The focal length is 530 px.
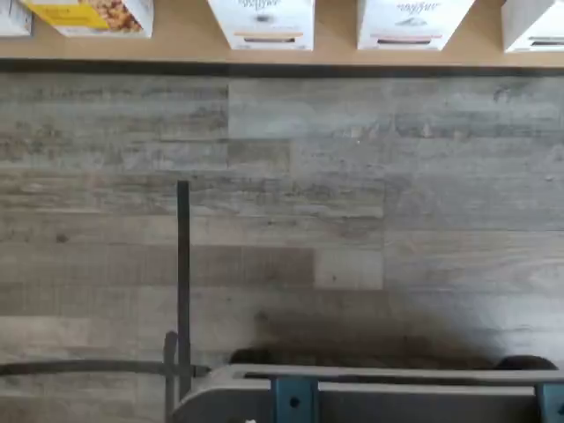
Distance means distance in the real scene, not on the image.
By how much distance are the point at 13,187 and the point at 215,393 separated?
56.7 cm

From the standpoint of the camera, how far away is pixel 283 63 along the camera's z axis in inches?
30.49

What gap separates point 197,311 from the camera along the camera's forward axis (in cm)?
84.7

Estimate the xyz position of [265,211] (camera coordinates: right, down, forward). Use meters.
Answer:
(-0.038, -0.015, 0.843)

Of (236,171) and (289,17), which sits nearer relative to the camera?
(289,17)

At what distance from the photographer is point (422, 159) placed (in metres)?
0.829

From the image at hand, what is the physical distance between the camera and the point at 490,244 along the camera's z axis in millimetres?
821

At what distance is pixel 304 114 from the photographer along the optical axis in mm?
844

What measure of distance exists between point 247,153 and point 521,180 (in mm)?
426

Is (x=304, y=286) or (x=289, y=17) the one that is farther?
(x=304, y=286)

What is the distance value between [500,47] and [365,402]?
538 mm

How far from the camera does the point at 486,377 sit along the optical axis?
54.9 centimetres

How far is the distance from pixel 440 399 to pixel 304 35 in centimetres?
48.2

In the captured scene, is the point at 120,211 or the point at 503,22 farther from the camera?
the point at 120,211

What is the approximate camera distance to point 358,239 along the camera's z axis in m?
0.832

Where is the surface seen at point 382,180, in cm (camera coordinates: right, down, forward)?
(14.5, -6.4, 83.2)

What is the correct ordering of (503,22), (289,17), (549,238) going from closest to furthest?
(289,17)
(503,22)
(549,238)

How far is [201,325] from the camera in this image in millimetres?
846

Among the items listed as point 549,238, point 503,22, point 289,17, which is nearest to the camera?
point 289,17

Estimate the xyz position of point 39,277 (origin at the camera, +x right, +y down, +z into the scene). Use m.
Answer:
(-0.405, 0.090, 0.866)

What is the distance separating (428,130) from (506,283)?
26.2 centimetres

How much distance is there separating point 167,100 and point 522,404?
0.658m

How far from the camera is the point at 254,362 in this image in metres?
0.839
